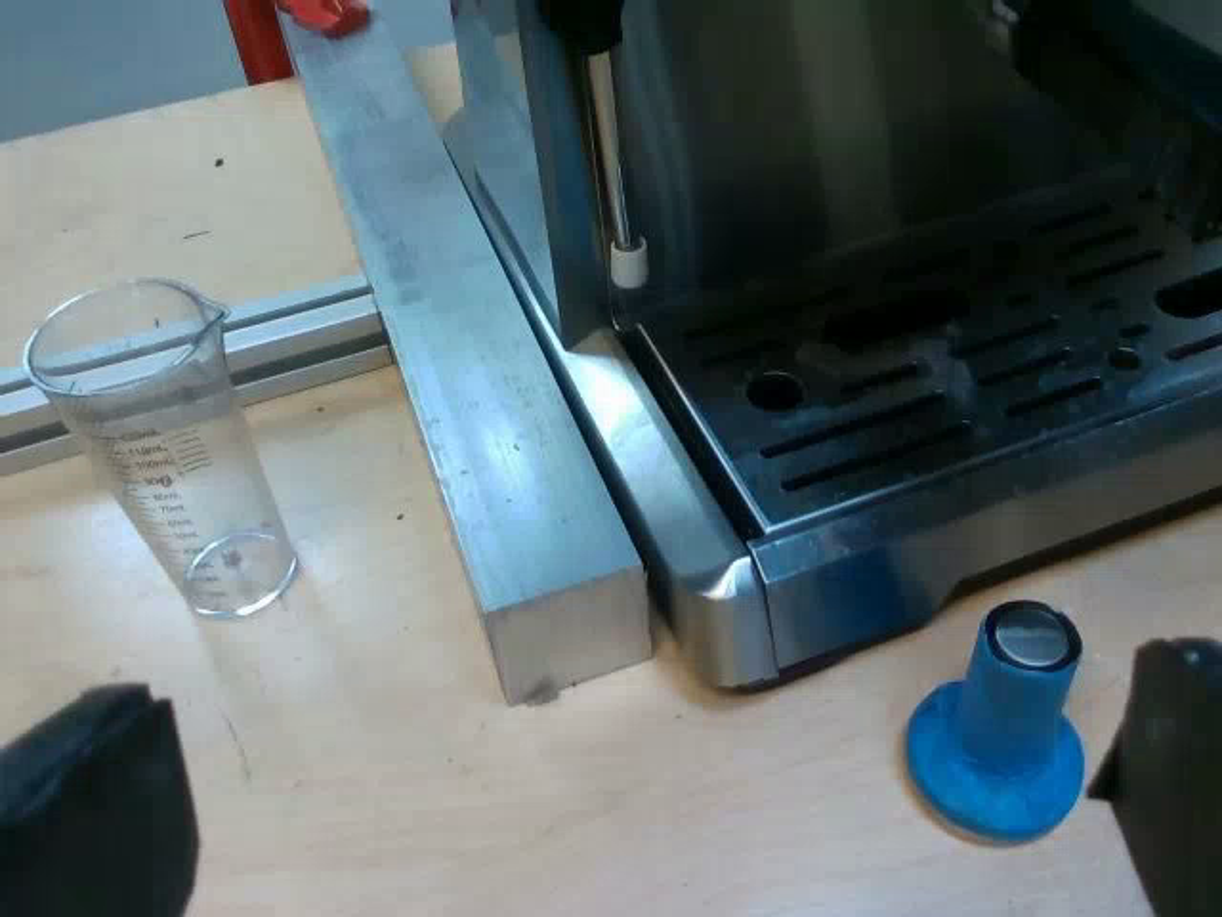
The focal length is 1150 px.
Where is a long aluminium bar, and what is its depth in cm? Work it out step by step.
Pixel: (478, 419)
Edge pixels: (397, 363), (527, 319)
Size in pixels = sqrt((527 - 397)**2 + (363 - 319)**2) = 137 px
True size ~ 5.1 cm
Depth = focal length * true size / size in pixels = 1150 * 5.1 / 137 = 42.8 cm
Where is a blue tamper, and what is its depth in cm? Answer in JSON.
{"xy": [1003, 725], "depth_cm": 31.5}
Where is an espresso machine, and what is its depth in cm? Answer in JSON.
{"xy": [898, 287], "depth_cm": 42.5}
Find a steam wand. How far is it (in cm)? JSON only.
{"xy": [615, 172], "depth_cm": 37.3}
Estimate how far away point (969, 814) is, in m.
0.333
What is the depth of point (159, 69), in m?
0.885
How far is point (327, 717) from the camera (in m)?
0.387
